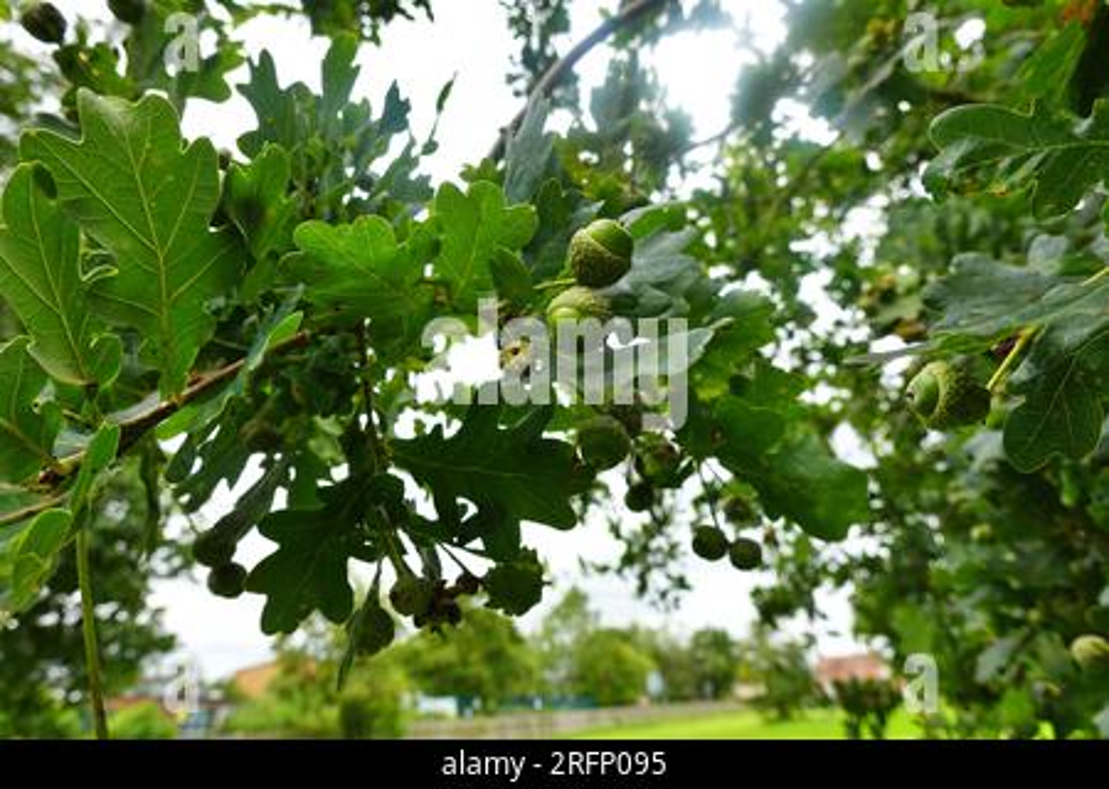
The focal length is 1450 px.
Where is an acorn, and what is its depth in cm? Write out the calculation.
Location: (947, 395)
Edge pixels: (910, 385), (989, 408)
Size in pixels = sqrt((989 - 910)^2 + (408 - 385)^2) = 82 px
Real size ≈ 2.3 cm
Depth = focal length * real size / size in pixels = 1450 * 2.3 / 82 = 40.7 cm
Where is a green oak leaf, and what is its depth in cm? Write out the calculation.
Location: (146, 223)
Edge pixels: (94, 94), (183, 385)
Size in pixels = sqrt((183 - 94)^2 + (385 - 94)^2) = 304 px
Real size ≈ 8.3 cm
Depth = focal length * real size / size in pixels = 1450 * 8.3 / 304 = 39.6 cm
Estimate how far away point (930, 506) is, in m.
0.59
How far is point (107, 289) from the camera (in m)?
0.40
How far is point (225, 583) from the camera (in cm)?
41.5
